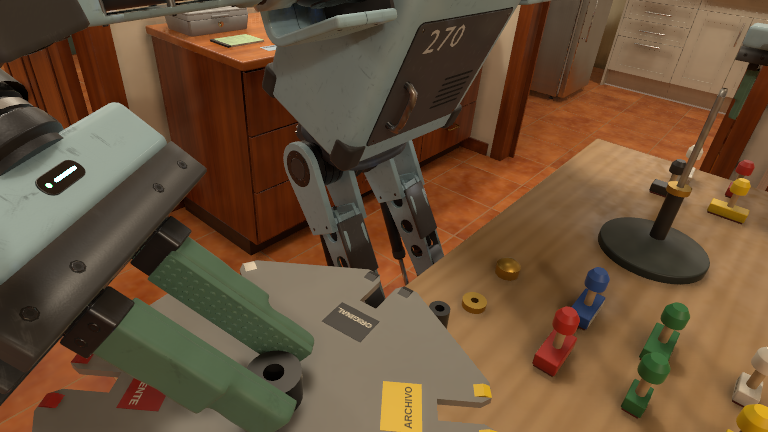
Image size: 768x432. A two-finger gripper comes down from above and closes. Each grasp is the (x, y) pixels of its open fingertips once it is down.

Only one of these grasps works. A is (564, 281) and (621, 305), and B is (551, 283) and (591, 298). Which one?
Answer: A

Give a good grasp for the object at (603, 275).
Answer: [[571, 285], [612, 302]]

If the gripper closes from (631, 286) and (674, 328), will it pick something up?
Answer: No

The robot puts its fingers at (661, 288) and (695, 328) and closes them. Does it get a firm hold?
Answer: No

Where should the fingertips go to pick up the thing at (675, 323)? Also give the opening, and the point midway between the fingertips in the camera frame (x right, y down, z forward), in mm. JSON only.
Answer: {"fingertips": [[649, 330], [686, 330]], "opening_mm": 40, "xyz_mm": [290, 117, 490]}

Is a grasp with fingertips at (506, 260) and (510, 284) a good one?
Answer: Yes

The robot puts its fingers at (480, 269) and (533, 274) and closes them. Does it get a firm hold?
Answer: Yes

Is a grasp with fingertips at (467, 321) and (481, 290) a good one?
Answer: Yes

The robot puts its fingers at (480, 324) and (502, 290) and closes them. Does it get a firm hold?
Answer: No

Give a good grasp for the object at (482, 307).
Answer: [[452, 299], [494, 310]]

